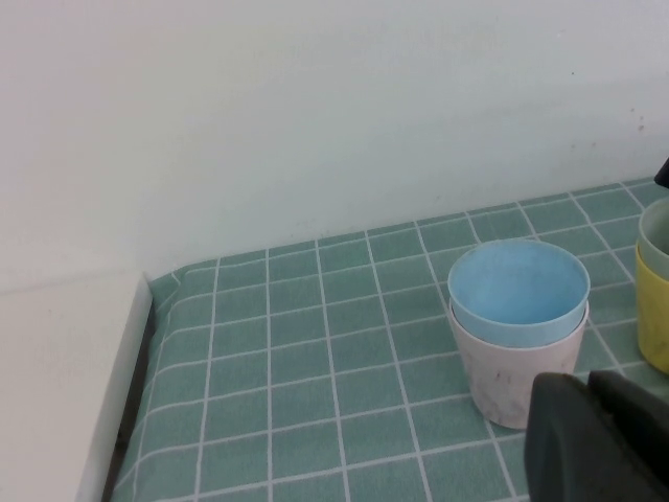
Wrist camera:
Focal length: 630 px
Side to side, the width of the light blue cup at pixel x=518, y=292 is about 78 mm.
The estimated distance from the yellow cup at pixel x=651, y=287 to the light blue cup at pixel x=518, y=292 is 81 mm.
By my estimate, the light blue cup at pixel x=518, y=292 is 415 mm from the camera.
The camera is separated from the yellow cup at pixel x=651, y=287 by 404 mm.
